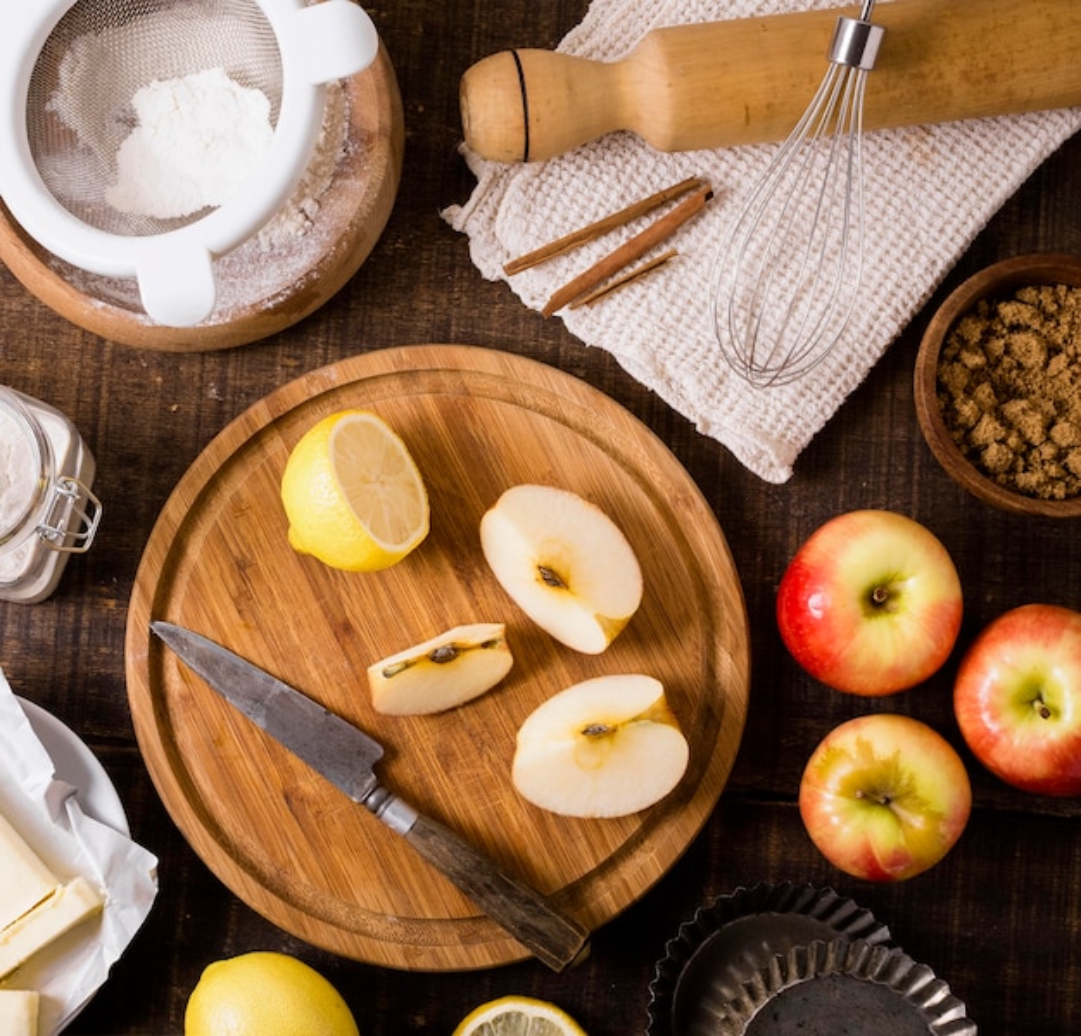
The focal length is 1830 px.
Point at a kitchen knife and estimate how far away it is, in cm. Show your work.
Location: (368, 791)
Opposite edges: (154, 622), (579, 957)
Span in pixels = √((579 - 154)² + (957 - 622)²) = 541 px
Actual span ≈ 22.0 cm
Distance from the camera = focal length · actual span / span in pixels = 1830 · 22.0 / 541 = 74.4 cm
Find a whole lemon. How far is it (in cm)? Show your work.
Location: (266, 1000)
Opposite edges: (190, 997), (347, 1005)
Span in pixels = √((347 - 190)² + (1005 - 997)²) = 157 px
Actual span ≈ 6.2 cm
Distance from the camera = focal length · actual span / span in pixels = 1830 · 6.2 / 157 = 72.3 cm
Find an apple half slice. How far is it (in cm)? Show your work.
Location: (601, 748)
Opposite edges: (512, 774), (679, 727)
Span in pixels = √((679 - 512)² + (774 - 727)²) = 173 px
Actual span ≈ 7.0 cm
Distance from the camera = focal length · actual span / span in pixels = 1830 · 7.0 / 173 = 74.0 cm
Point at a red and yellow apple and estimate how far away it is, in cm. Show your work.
Location: (871, 603)
Opposite edges: (807, 670), (935, 536)
Span in pixels = √((935 - 807)² + (670 - 536)²) = 185 px
Actual span ≈ 7.4 cm
Distance from the camera = focal length · actual span / span in pixels = 1830 · 7.4 / 185 = 73.2 cm
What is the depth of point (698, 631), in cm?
76.3
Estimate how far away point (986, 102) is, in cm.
73.3
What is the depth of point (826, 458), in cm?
78.3
